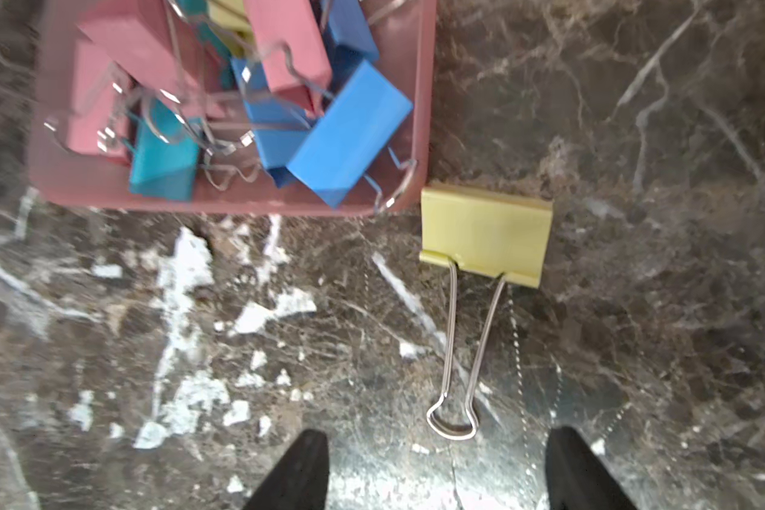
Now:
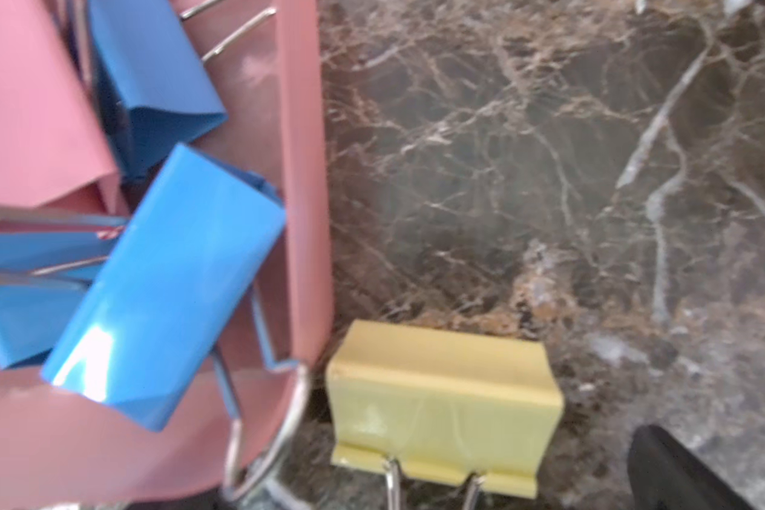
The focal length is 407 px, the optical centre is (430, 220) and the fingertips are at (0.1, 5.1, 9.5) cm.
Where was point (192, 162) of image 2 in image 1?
[369, 70]
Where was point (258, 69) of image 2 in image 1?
[397, 26]
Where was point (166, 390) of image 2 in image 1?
[342, 186]
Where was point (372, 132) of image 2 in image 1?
[460, 64]
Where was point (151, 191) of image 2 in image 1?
[348, 83]
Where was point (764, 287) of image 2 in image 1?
[715, 177]
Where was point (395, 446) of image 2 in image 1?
[457, 252]
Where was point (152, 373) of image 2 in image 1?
[337, 177]
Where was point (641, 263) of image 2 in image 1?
[627, 155]
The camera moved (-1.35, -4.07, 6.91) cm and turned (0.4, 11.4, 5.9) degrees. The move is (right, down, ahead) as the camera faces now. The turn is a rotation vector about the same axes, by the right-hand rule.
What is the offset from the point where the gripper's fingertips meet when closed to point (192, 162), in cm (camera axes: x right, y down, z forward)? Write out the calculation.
In image 1: (369, 70)
Lens distortion: small, but non-square pixels can throw off triangulation
Depth by eye ≈ 8.0 cm
Right of the camera = (x − centre x) × depth / focal length = (192 − 430) × 8.0 / 407 = -4.7 cm
Down from the camera = (y − centre y) × depth / focal length = (162 − 220) × 8.0 / 407 = -1.1 cm
Offset = (right, down, depth) − fingertips = (-4.7, -1.1, 8.0) − (0.1, 5.1, 9.5) = (-4.8, -6.2, -1.5) cm
Between the fingers? no
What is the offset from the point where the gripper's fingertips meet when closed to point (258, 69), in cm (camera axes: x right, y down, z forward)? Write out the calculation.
In image 1: (397, 26)
Lens distortion: small, but non-square pixels can throw off triangulation
Depth by eye ≈ 11.8 cm
Right of the camera ≈ -5.0 cm
Down from the camera ≈ -4.1 cm
Offset = (right, down, depth) − fingertips = (-5.0, -4.1, 11.8) − (0.1, 5.1, 9.5) = (-5.1, -9.2, 2.3) cm
Between the fingers? no
